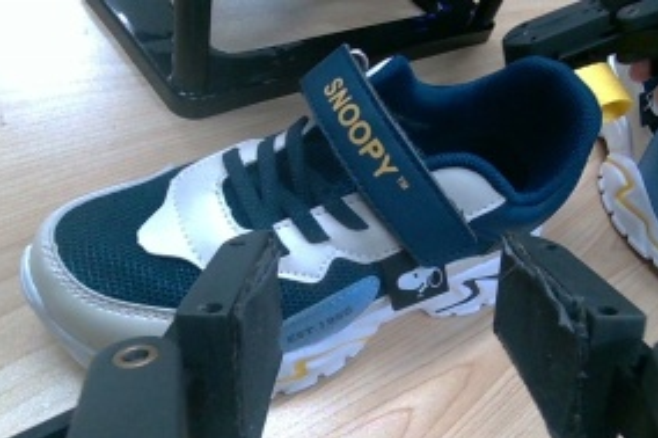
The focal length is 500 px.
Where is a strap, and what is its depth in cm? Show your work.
Position in the image: (415, 212)
Opposite edges: (317, 65), (450, 261)
Span in pixels = √((450 - 317)² + (261 - 65)²) = 237 px
True span ≈ 7.7 cm
Distance = focal length · true span / span in pixels = 500 · 7.7 / 237 = 16.2 cm
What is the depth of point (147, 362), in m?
0.07
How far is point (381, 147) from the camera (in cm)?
15.3
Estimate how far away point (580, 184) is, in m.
0.33
